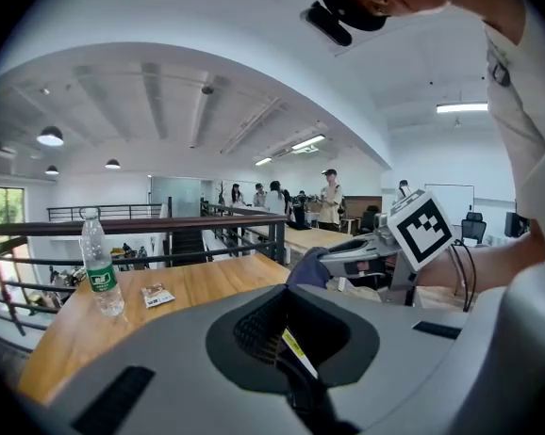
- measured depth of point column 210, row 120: 355.0 centimetres.
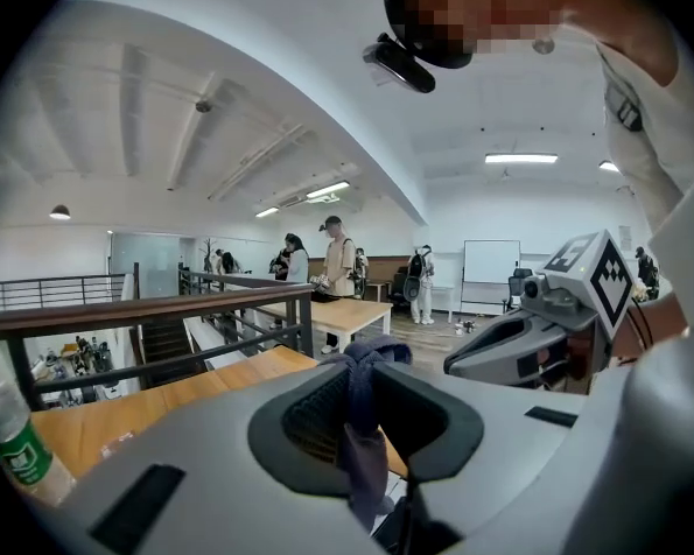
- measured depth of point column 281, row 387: 7.1 centimetres.
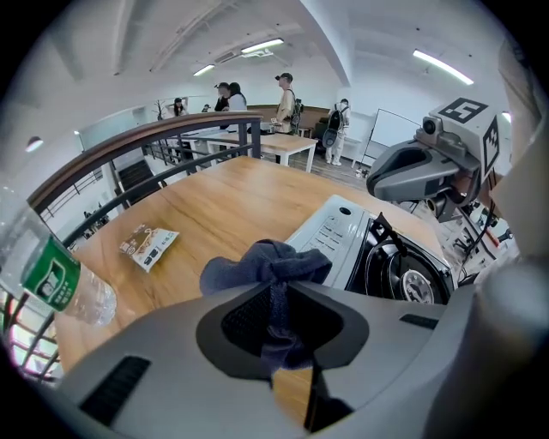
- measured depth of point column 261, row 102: 341.2 centimetres.
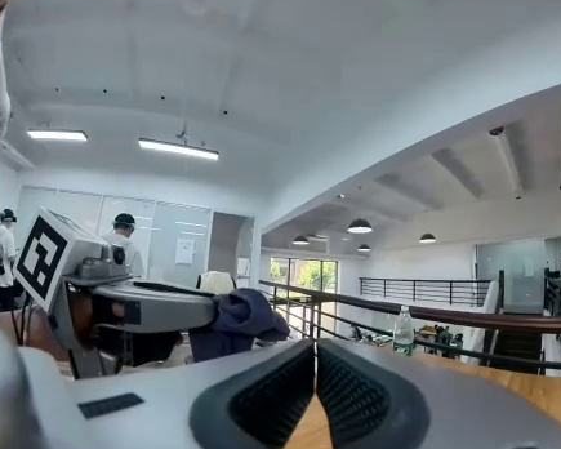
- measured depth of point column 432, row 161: 321.9 centimetres.
